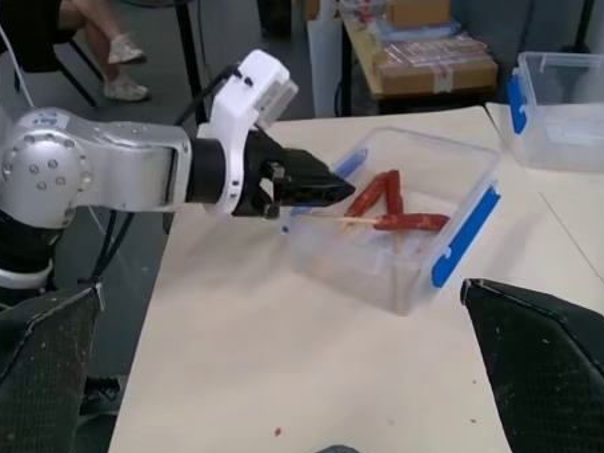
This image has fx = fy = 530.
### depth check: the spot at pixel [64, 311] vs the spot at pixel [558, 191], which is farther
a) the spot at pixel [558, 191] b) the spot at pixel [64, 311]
a

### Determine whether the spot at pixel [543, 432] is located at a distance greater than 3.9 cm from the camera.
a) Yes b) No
a

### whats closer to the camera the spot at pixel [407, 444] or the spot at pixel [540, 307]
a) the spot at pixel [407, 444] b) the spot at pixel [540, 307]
b

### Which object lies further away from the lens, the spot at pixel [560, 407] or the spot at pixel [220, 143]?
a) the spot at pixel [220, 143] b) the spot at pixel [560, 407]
a

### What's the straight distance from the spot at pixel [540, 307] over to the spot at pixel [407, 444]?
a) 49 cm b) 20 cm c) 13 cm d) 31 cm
d

